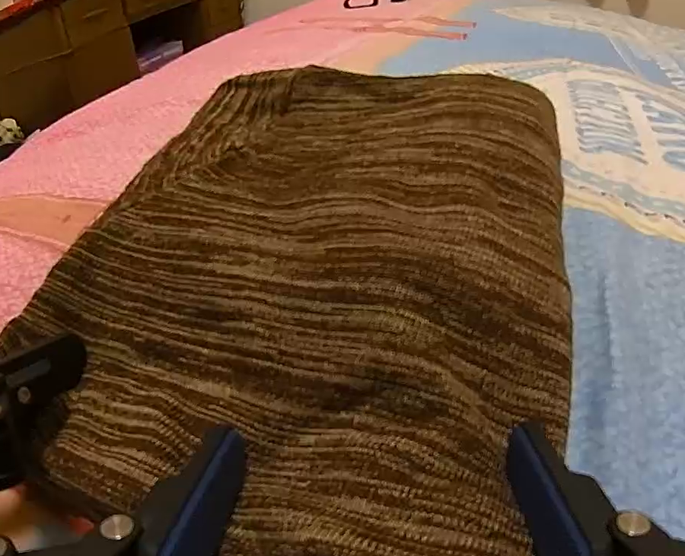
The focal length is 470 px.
Please report the distance between the lens and point <124, 23>.
136.9cm
Calculate the distance from point <173, 324> to point <569, 348>.
12.3cm
From the camera, how far is point <618, 27>?
69.6cm
Distance of point <0, 544> from the lens?
5.8cm
Find which of point <173, 324> and point <115, 456> lies farther from the camera.
point <173, 324>
am i right that point <597, 84> is further from camera than point <569, 348>
(Y/N)
Y
